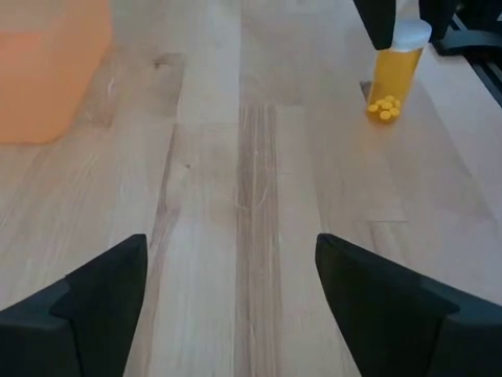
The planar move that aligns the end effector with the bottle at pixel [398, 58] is 10.7 centimetres to the right and 6.2 centimetres up.
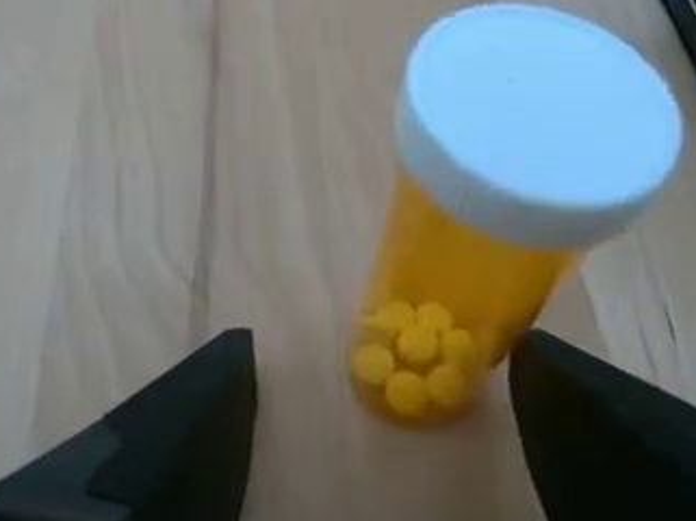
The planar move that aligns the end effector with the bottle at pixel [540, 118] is 1.0 centimetres to the right and 4.4 centimetres up.
